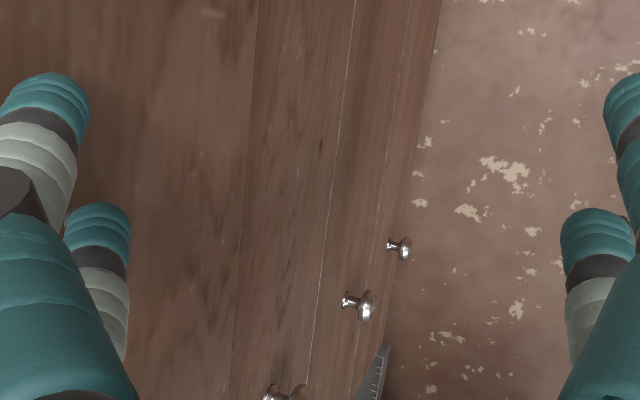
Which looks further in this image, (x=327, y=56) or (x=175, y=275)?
(x=327, y=56)

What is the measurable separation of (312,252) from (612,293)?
33.3 cm

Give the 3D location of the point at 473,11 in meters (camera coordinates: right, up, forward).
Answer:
(0.227, 0.279, 0.747)

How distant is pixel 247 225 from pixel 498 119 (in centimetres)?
59.8

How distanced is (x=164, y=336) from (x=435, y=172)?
0.68m

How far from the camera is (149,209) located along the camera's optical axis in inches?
6.75

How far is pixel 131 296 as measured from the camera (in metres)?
0.17

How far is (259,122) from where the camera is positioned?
0.867ft

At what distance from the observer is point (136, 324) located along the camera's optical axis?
0.585 feet

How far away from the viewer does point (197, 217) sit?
201mm

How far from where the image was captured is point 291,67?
287mm

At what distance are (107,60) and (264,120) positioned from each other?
132 millimetres

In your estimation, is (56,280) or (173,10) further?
(173,10)

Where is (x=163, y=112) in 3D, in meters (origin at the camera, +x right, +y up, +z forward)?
(-0.052, 0.029, 0.168)

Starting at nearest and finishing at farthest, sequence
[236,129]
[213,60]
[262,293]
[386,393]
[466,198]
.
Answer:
[213,60]
[236,129]
[262,293]
[466,198]
[386,393]

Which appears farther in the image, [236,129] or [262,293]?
[262,293]

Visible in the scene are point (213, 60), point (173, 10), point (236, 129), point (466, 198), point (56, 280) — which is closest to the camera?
point (56, 280)

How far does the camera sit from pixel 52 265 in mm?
63

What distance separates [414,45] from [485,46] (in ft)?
0.73

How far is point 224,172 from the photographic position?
21.3 cm

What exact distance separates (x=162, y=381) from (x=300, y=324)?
0.21 metres

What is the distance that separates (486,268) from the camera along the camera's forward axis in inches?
32.53

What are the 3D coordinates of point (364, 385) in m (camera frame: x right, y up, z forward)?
(0.084, -0.352, 0.957)
